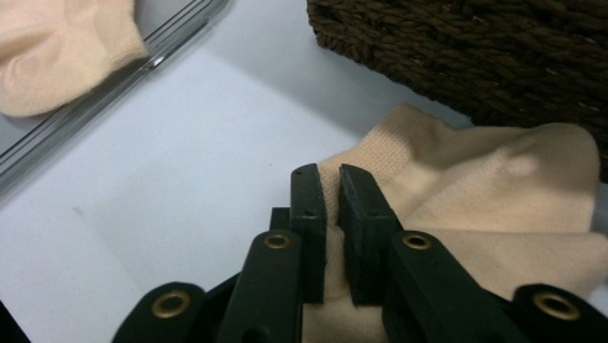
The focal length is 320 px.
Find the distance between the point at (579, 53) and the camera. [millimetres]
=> Approximately 86 millimetres.
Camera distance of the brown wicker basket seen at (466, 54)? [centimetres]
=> Approximately 10.6 centimetres.
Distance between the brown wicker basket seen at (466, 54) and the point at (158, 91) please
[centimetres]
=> Approximately 12.8 centimetres.
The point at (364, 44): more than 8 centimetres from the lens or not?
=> Yes.
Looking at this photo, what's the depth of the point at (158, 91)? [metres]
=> Approximately 0.145 metres.
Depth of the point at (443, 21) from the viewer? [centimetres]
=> Approximately 10.3 centimetres.
